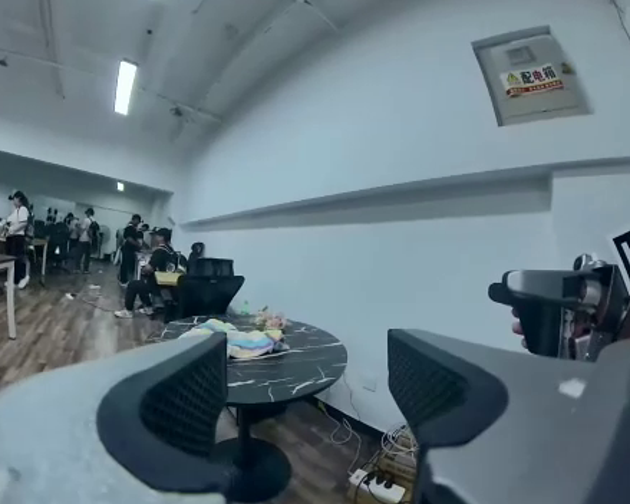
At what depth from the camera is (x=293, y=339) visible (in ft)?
3.07

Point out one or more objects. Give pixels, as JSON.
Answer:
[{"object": "red-and-green label", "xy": [534, 82]}]

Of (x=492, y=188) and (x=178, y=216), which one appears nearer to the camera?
(x=492, y=188)

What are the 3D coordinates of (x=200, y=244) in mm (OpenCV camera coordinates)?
(-1736, -85, 3046)

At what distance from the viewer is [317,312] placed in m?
1.47

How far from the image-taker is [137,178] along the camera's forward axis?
3.15 meters

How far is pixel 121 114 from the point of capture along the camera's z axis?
2550mm

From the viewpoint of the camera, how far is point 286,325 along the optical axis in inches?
43.24

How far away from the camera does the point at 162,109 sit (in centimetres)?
257.0

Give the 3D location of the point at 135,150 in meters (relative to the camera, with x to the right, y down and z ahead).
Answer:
(-3.288, -1.797, 2.981)

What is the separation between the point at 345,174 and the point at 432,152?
0.51 metres

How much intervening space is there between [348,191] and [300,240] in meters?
0.58

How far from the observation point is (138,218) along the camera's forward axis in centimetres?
379.7

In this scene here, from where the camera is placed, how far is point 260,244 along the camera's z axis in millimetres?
2003

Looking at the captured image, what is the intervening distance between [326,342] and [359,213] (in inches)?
30.52

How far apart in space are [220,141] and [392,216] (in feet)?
8.95

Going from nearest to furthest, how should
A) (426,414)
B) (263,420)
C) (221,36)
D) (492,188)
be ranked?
(426,414), (492,188), (263,420), (221,36)

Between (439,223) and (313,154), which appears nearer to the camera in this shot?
(439,223)
